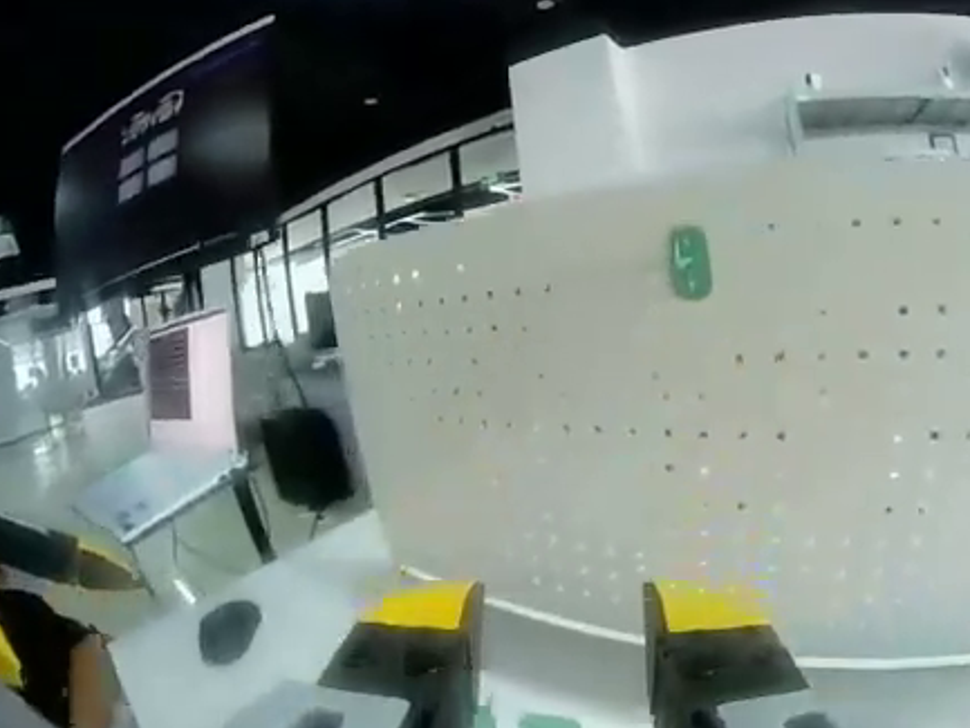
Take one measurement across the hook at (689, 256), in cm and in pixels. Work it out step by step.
Real size ≈ 4.5 cm
Edges: (689, 225), (689, 299)
Apparent size = 299 - 225 = 74 px
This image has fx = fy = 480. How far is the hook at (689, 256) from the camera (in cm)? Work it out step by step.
Distance from the camera = focal length × real size / apparent size = 480 × 4.5 / 74 = 29.2 cm
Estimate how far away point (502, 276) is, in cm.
34.5
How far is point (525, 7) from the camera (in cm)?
216.8
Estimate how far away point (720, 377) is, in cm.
28.2
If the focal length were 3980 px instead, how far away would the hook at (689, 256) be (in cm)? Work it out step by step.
Distance from the camera = focal length × real size / apparent size = 3980 × 4.5 / 74 = 242.0 cm
